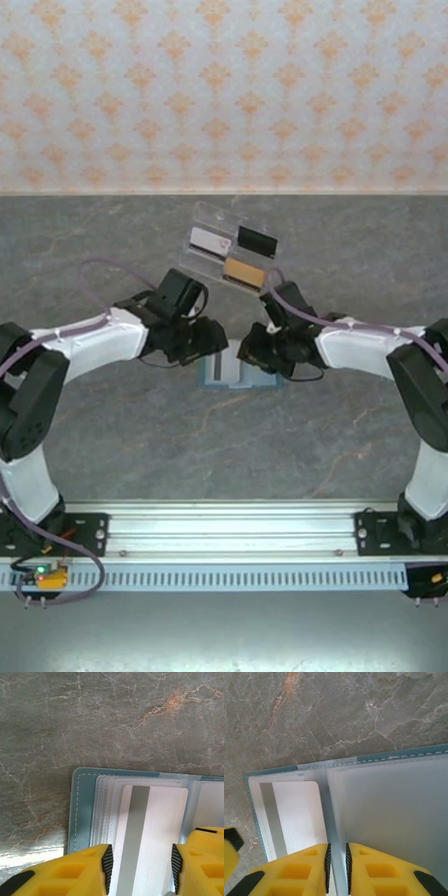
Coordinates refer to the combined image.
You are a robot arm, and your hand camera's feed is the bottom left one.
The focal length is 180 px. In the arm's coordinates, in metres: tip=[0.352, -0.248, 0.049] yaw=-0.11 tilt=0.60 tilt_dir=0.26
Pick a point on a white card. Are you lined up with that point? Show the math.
White card: at (153, 826)
Spot straight below the gripper: (122, 834)
Offset right in the picture ≈ 0.023 m
Offset up in the picture ≈ 0.000 m
Picture right, in the arm's axes = (cos(yaw), sin(yaw)) = (cos(-0.11), sin(-0.11)) = (0.994, -0.110)
Picture up, in the arm's axes = (-sin(yaw), cos(yaw)) = (0.110, 0.994)
Move = offset right · picture right + offset up · picture up = 0.023 · (0.994, -0.110) + 0.000 · (0.110, 0.994) = (0.023, -0.003) m
New position = tip + move = (0.352, -0.248) + (0.023, -0.003) = (0.375, -0.251) m
Length of the move = √(0.023² + (-0.003)²) = 0.023 m
Lined up (within 0.02 m)? 0.023 ≥ 0.02, so no
